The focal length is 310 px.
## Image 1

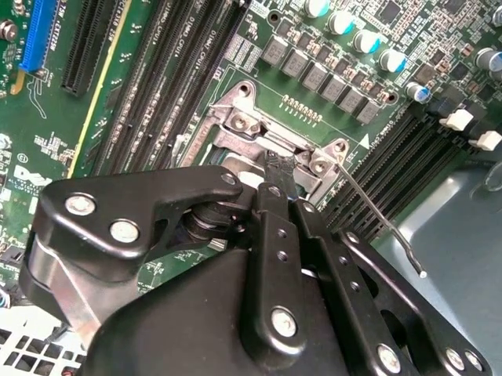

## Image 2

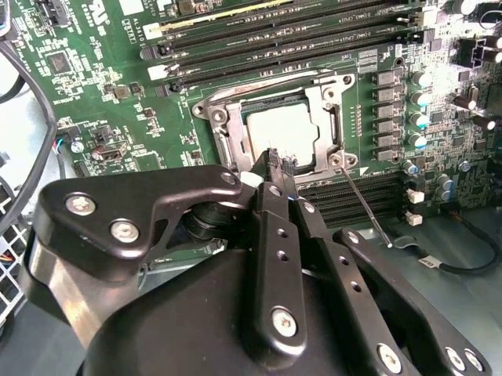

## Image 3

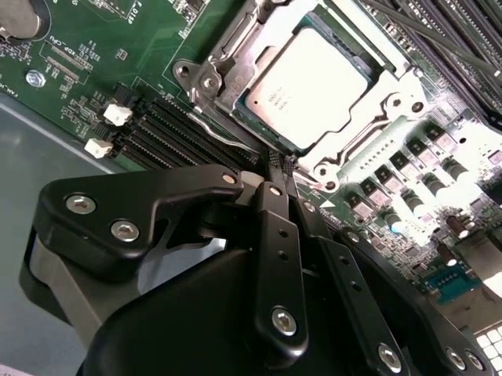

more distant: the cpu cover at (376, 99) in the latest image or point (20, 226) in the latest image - Point (20, 226) in the latest image.
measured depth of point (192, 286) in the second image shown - 7.2 centimeters.
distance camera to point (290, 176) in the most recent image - 14.9 centimeters.
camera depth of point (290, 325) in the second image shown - 6.5 centimeters.
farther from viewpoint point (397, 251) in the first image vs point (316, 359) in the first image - Point (397, 251) in the first image.
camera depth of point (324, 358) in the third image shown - 6.8 centimeters.
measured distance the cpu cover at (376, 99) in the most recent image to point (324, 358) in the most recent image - 11.0 centimeters.
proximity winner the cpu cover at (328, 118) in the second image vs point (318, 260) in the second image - Point (318, 260) in the second image.
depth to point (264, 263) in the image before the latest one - 7.9 centimeters.
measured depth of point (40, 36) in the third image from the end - 12.6 centimeters.
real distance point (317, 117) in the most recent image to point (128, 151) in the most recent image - 9.5 centimeters.
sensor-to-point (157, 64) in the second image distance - 18.4 centimeters.
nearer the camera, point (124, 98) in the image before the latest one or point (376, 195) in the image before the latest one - Point (124, 98) in the image before the latest one.
